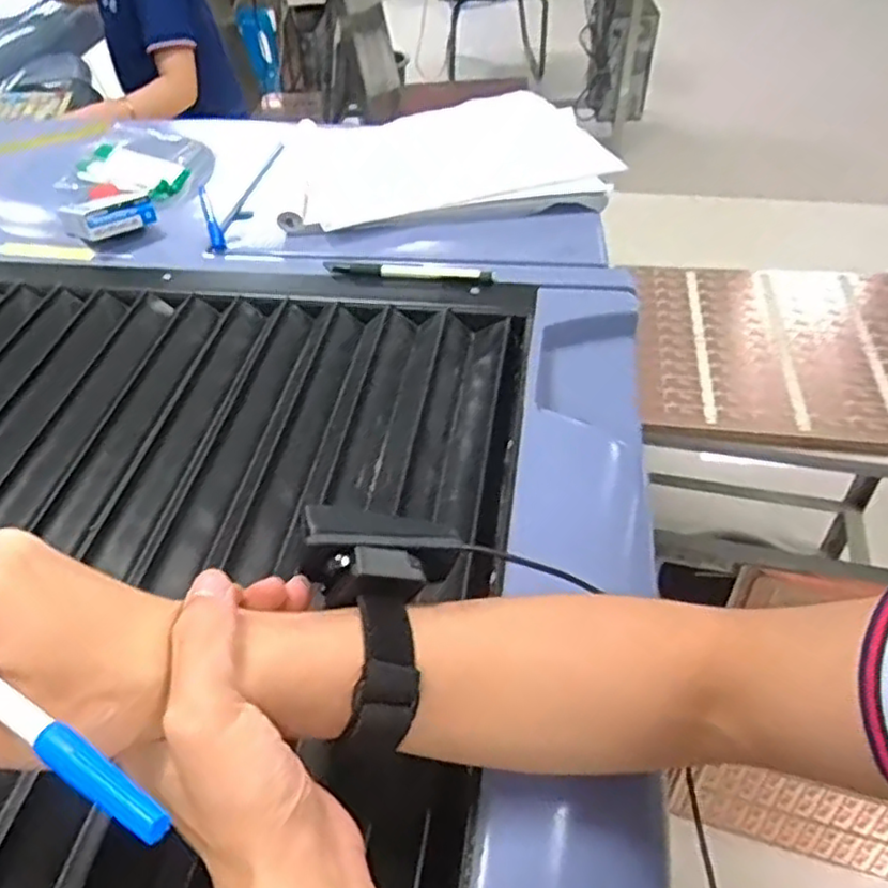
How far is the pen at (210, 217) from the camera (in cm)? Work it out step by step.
Edges: (204, 186), (219, 254)
Physical span parallel to the image plane: about 7.0 cm
Span in the image = sqrt((219 - 204)^2 + (254 - 186)^2) = 70 px
Focal length: about 740 px
Distance = focal length * physical span / span in the image = 740 * 7.0 / 70 = 74.0 cm
